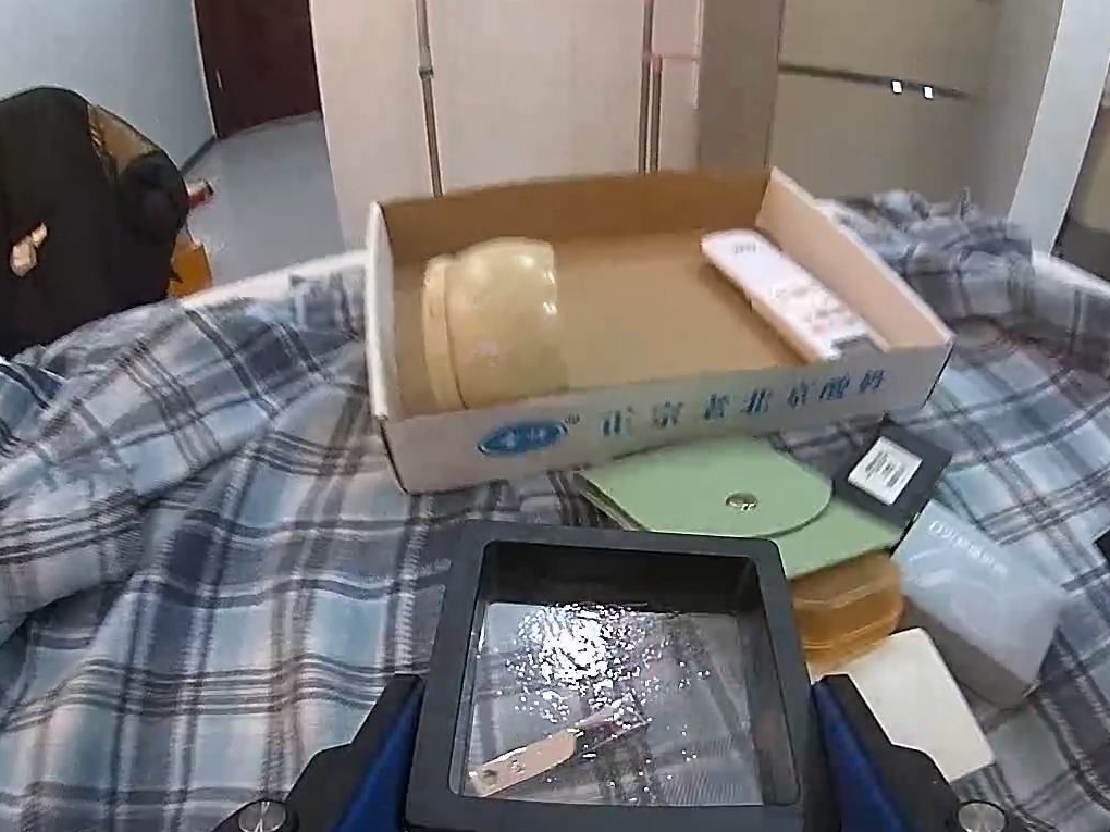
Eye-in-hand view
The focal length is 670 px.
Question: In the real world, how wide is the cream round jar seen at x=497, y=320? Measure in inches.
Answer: 1.8 in

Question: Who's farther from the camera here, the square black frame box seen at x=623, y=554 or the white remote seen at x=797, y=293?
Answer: the white remote

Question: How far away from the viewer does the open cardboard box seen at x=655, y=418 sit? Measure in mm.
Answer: 244 mm

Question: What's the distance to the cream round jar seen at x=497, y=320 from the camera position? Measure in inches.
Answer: 8.3 in

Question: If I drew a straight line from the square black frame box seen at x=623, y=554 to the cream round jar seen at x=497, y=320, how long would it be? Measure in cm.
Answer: 11.2 cm

